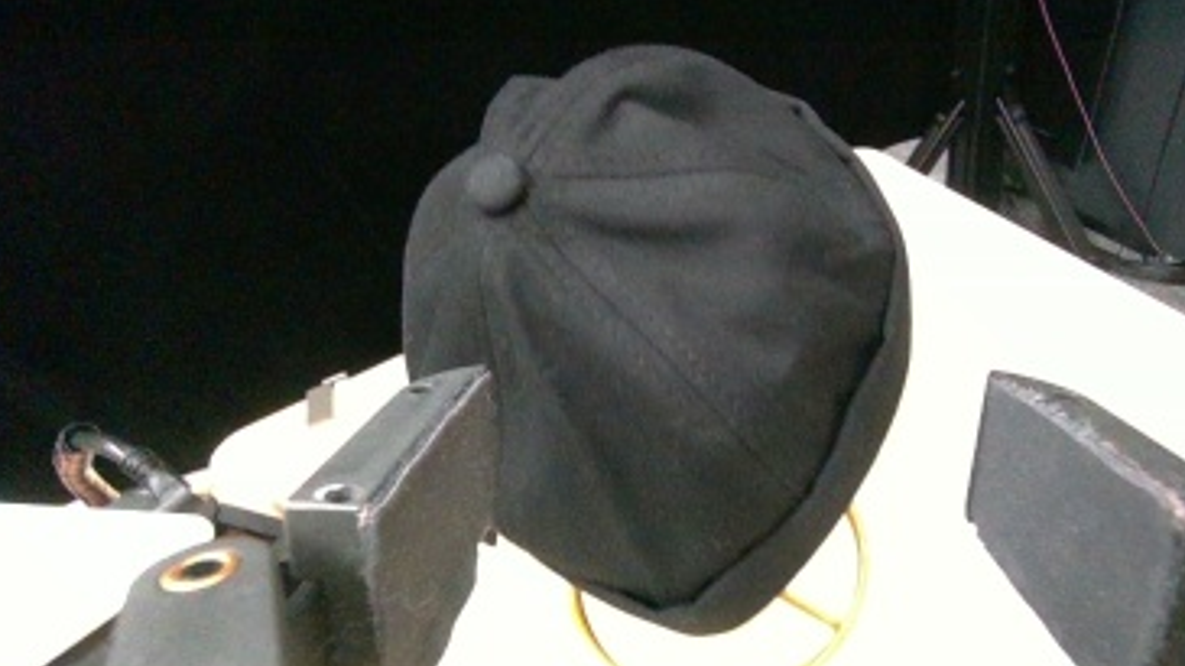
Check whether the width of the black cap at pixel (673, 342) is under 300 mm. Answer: Yes
